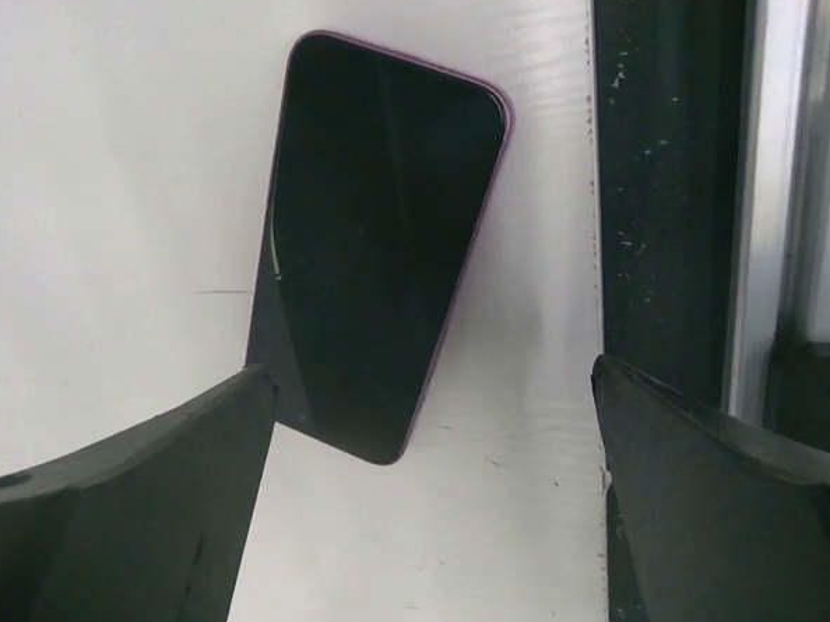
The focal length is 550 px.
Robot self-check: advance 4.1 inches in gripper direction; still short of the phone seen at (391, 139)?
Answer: nope
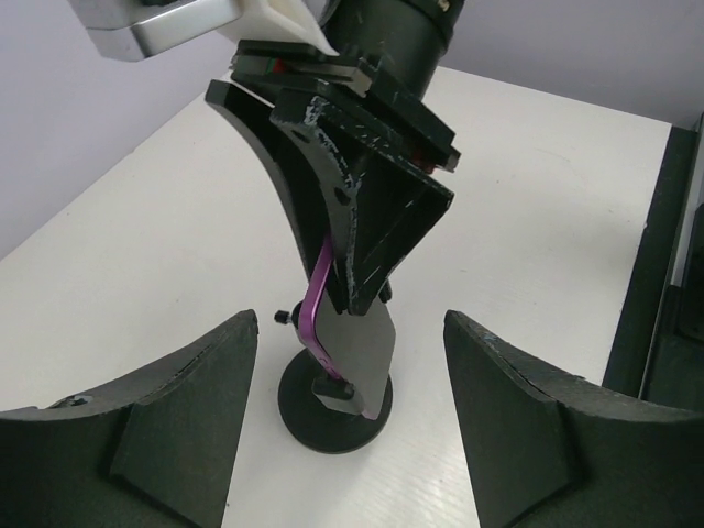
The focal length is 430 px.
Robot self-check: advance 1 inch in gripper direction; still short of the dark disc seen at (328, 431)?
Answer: yep
